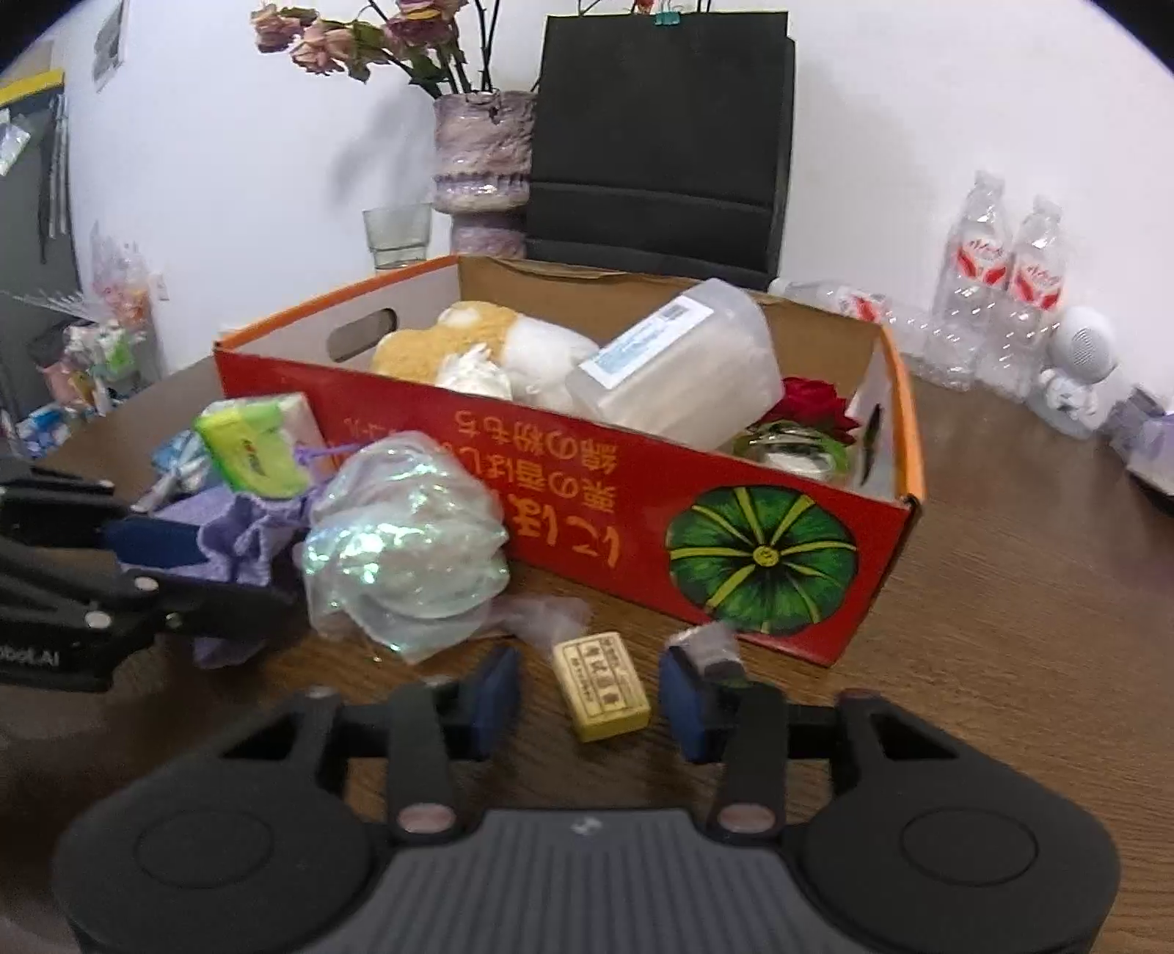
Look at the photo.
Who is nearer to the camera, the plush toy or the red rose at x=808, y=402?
The red rose sits closer.
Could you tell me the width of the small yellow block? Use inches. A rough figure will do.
About 1 in, judging by the image.
